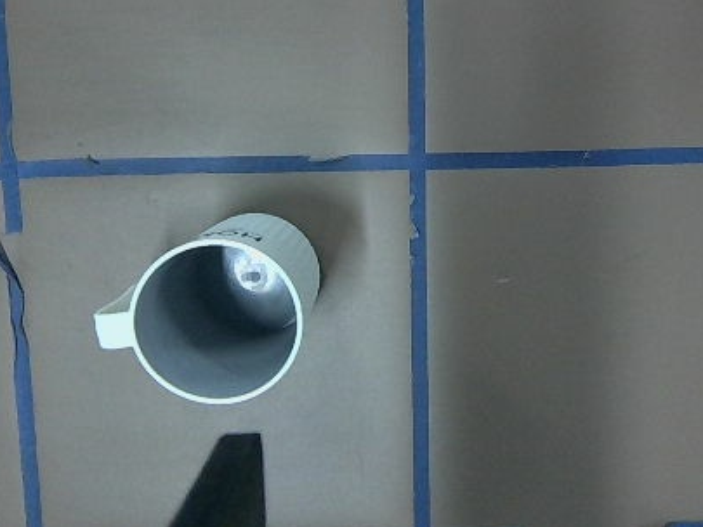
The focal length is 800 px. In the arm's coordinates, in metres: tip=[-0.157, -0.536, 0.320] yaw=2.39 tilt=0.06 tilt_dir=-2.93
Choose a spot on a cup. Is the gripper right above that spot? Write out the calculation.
Cup: pixel (214, 314)
Spot straight below the gripper: (447, 227)
Error right in the image ≈ -0.140 m
Error up in the image ≈ -0.048 m
Image right, in the arm's axes = (cos(yaw), sin(yaw)) = (cos(2.39), sin(2.39)) = (-0.731, 0.683)
Image up, in the arm's axes = (-sin(yaw), cos(yaw)) = (-0.683, -0.731)
Move = error right × image right + error up × image up = -0.140 × (-0.731, 0.683) + (-0.048) × (-0.683, -0.731) = (0.135, -0.061) m
Target = tip + move = (-0.157, -0.536) + (0.135, -0.061) = (-0.022, -0.597) m
Distance to move = √(0.135² + (-0.061)²) = 0.148 m
Lined up (within 0.02 m)? 0.148 ≥ 0.02, so no
